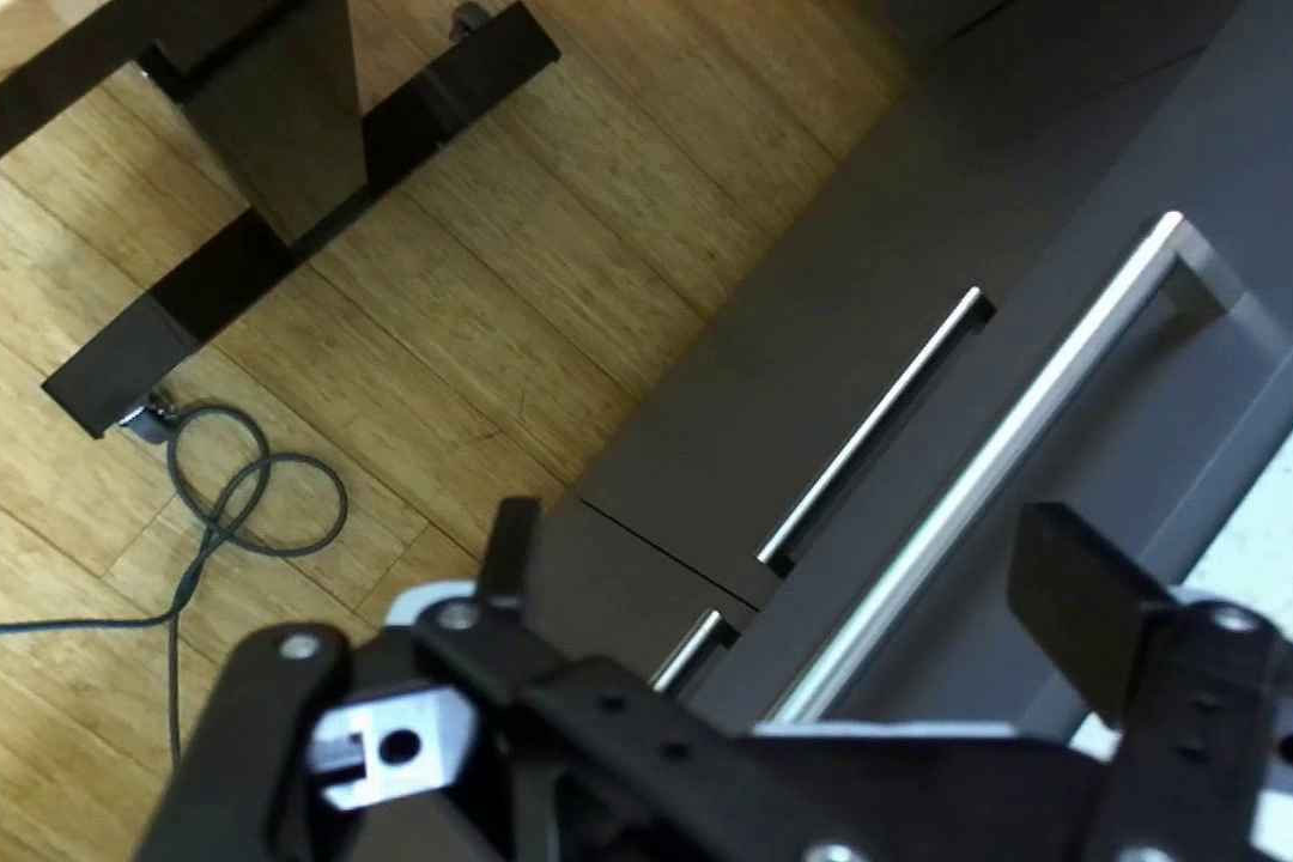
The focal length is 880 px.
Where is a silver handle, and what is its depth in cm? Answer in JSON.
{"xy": [971, 297], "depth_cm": 43.3}
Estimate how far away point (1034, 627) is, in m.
0.152
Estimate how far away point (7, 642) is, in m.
0.960
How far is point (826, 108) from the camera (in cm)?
111.6
